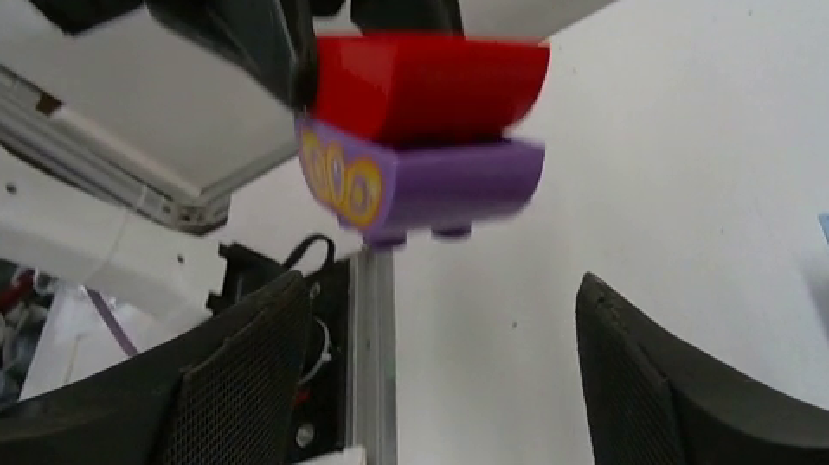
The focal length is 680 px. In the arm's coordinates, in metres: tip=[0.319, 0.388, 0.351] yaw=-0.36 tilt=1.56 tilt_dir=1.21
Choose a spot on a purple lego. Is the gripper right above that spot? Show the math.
Purple lego: at (383, 192)
Spot straight below the gripper: (440, 287)
Gap right in the image ≈ 0.011 m, after correcting for the viewing angle (in raw pixels, the point is left of the landing spot)
Gap up in the image ≈ -0.003 m
Image right, in the arm's axes = (cos(yaw), sin(yaw)) = (cos(-0.36), sin(-0.36)) = (0.936, -0.352)
Image up, in the arm's axes = (-sin(yaw), cos(yaw)) = (0.352, 0.936)
Move = gap right * image right + gap up * image up = 0.011 * (0.936, -0.352) + (-0.003) * (0.352, 0.936) = (0.009, -0.007) m
New position = tip + move = (0.319, 0.388) + (0.009, -0.007) = (0.328, 0.381) m
Length of the move = sqrt(0.009^2 + (-0.007)^2) = 0.011 m
Lined up (within 0.02 m)? 0.011 < 0.02, so yes
